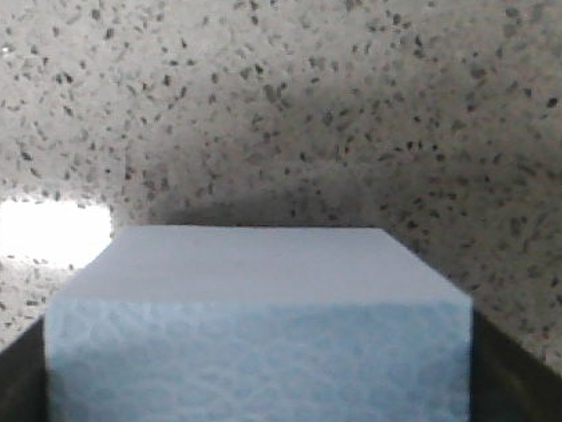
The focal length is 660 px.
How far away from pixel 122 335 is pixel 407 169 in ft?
0.273

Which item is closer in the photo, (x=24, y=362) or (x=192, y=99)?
(x=24, y=362)

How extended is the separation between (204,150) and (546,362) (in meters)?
0.094

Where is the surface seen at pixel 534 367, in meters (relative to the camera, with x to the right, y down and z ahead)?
(0.033, 0.020, 0.089)

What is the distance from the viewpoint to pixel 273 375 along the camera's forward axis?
0.301 feet

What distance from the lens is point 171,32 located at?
0.147 metres

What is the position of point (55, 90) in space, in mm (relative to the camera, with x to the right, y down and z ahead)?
(-53, -28, 151)

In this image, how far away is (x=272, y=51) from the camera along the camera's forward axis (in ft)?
0.483

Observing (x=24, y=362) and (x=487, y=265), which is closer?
(x=24, y=362)

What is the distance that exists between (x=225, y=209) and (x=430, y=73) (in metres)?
0.056

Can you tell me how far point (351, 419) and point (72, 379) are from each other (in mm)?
39

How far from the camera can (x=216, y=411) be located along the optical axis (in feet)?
0.308

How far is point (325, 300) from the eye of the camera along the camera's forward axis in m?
0.092

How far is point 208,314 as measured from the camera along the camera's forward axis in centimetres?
9.1

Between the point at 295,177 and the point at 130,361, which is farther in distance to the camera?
the point at 295,177

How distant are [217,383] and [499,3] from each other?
4.04 inches

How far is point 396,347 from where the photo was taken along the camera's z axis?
0.308 feet

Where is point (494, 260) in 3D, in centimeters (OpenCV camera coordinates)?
(4.9, 1.1, 15.6)

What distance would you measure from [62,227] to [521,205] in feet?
0.352

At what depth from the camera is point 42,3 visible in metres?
0.147

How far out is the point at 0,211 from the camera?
0.158m
